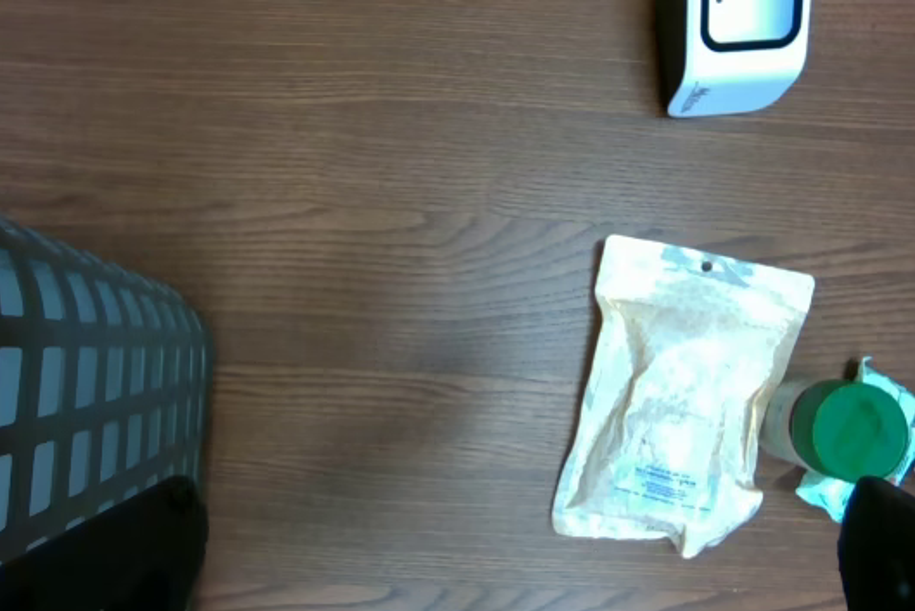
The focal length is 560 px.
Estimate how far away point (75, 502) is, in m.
0.225
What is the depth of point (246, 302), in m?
0.421
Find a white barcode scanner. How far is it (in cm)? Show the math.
Position in the image: (734, 42)
Edges: (661, 58), (805, 58)
Size in pixels = 805 - 661 = 144 px
Actual size ≈ 9.9 cm
Depth = focal length * actual size / size in pixels = 560 * 9.9 / 144 = 38.5 cm
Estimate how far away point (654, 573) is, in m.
0.434
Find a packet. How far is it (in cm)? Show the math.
Position in the image: (703, 310)
Edges: (656, 536), (711, 254)
Size in pixels = sqrt((711 - 656)^2 + (536 - 254)^2) = 287 px
Actual size ≈ 21.6 cm
Depth = focal length * actual size / size in pixels = 560 * 21.6 / 287 = 42.1 cm
